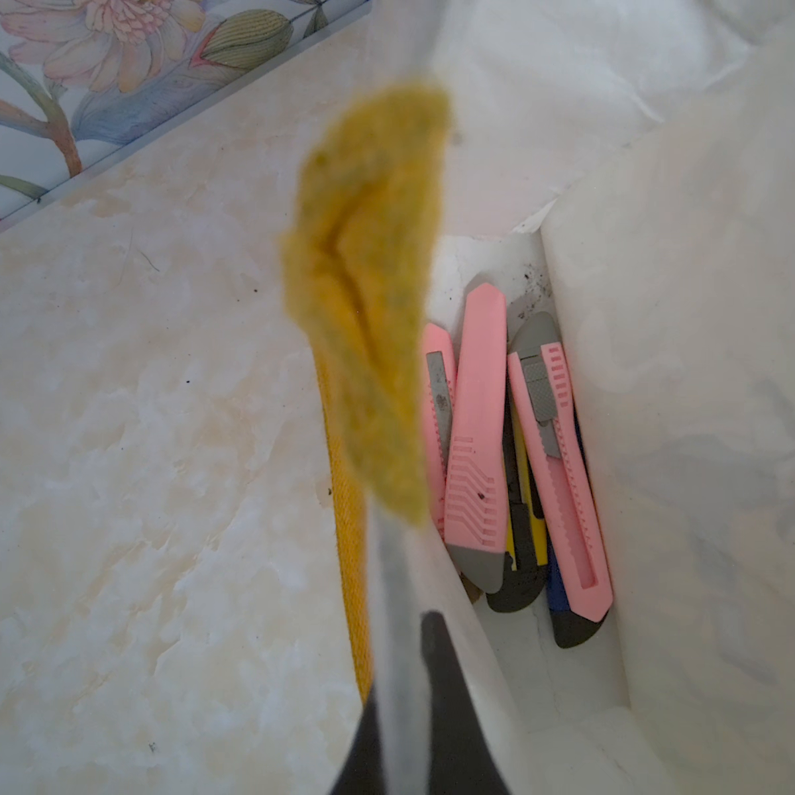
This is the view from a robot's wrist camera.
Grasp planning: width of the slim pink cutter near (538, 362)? 3 centimeters
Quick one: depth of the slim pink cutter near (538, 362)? 25 centimeters
